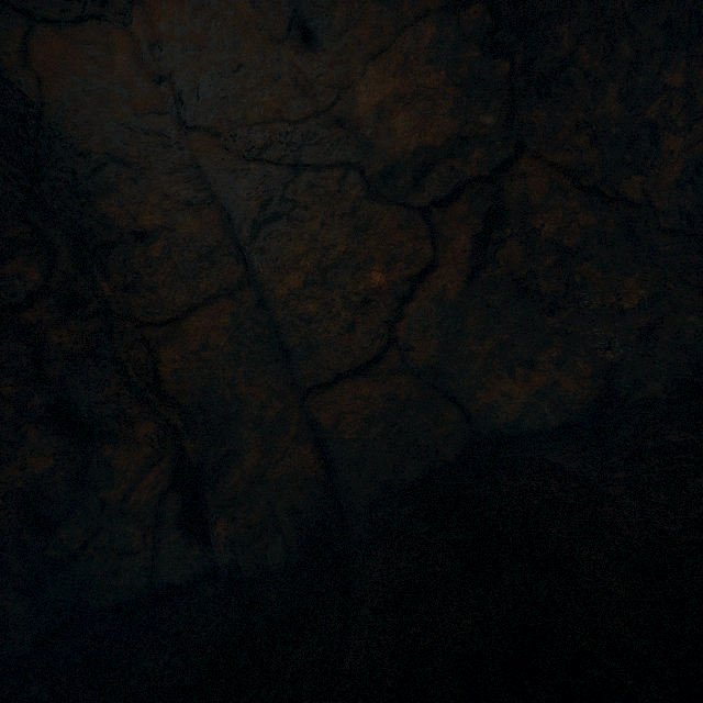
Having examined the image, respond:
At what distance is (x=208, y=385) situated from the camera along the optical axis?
3516 mm

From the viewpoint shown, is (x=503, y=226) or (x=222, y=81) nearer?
(x=222, y=81)

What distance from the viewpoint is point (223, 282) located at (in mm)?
3568

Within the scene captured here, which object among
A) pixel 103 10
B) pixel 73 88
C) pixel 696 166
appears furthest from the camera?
pixel 696 166

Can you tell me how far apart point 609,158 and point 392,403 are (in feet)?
11.2

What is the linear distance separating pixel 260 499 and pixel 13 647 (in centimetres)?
237

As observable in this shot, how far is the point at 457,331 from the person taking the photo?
3600mm

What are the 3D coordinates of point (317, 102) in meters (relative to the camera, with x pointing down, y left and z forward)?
(-2.28, 0.31, 3.23)

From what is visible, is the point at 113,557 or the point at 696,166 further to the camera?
the point at 696,166

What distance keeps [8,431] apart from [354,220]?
3978 millimetres

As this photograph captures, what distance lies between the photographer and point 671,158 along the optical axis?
3.83m

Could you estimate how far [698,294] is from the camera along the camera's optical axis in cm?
306

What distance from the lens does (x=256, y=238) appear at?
11.7ft

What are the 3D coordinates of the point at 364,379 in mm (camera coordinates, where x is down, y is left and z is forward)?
(274, -124, 3439)

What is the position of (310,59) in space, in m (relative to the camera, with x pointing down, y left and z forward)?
(-2.60, 0.37, 3.13)

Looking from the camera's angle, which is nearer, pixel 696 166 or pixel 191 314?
pixel 191 314

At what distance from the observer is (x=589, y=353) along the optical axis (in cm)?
338

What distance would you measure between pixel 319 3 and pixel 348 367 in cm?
314

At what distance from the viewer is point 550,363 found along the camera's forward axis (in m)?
3.42

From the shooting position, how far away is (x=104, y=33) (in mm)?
2803

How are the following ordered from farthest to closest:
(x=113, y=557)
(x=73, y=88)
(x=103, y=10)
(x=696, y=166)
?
(x=696, y=166) → (x=113, y=557) → (x=73, y=88) → (x=103, y=10)

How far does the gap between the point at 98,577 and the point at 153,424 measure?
1.50 meters

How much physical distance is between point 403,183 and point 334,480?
2.95 meters
